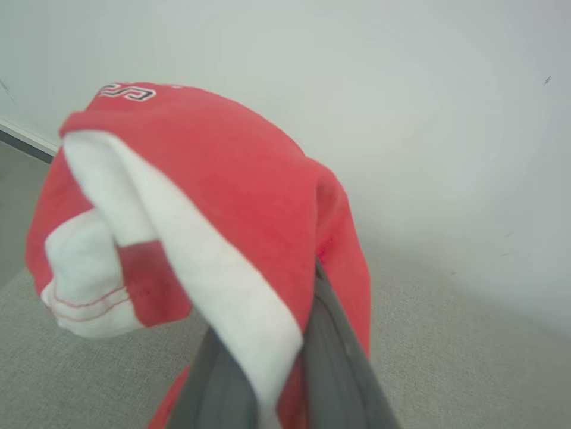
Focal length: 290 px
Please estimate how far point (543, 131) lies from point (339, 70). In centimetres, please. 27.6
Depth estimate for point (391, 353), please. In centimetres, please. 29.0
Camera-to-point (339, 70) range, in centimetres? 38.8
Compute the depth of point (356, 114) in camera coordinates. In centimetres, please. 41.6
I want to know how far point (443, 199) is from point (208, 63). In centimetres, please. 41.4
